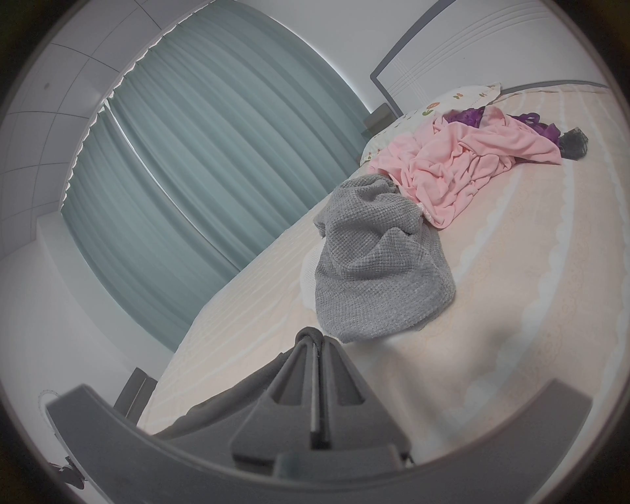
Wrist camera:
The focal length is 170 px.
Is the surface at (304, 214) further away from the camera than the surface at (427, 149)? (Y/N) Y
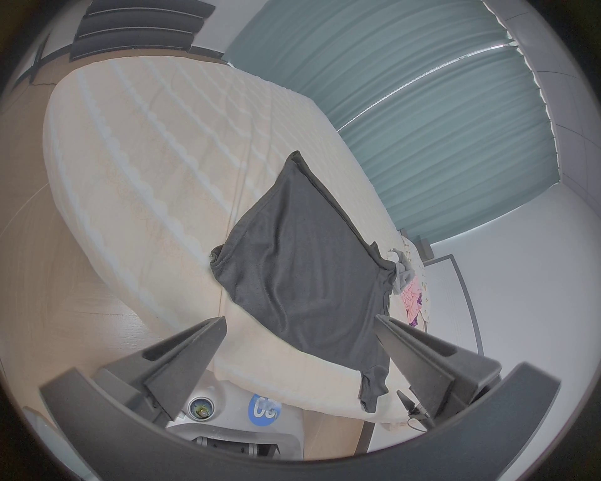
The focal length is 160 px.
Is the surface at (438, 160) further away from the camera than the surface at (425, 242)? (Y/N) N
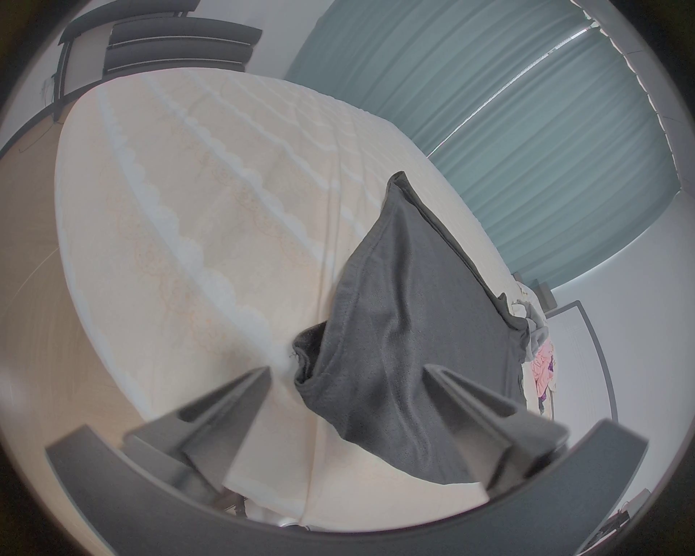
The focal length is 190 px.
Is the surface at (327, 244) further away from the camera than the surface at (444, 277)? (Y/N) N
